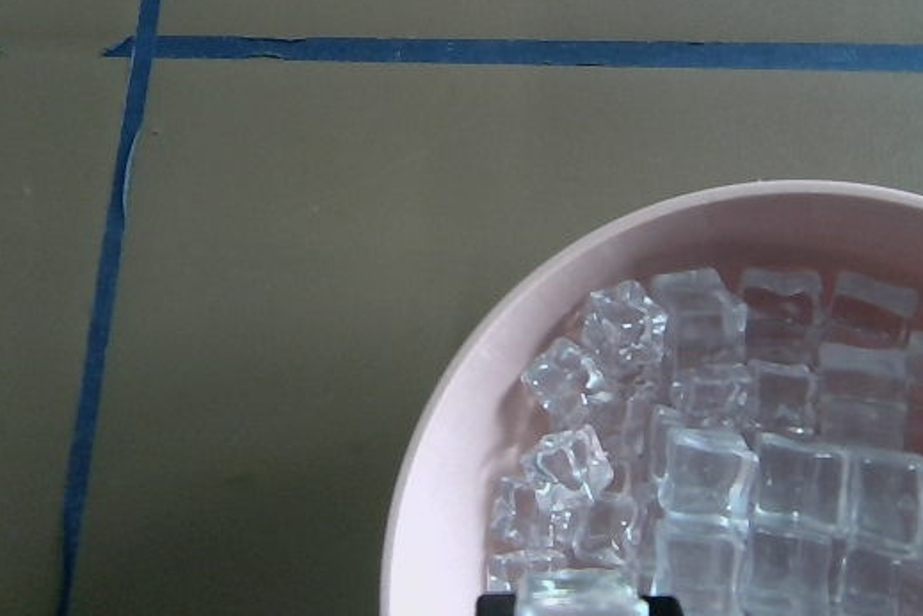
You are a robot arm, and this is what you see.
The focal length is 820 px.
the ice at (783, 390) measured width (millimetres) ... 18
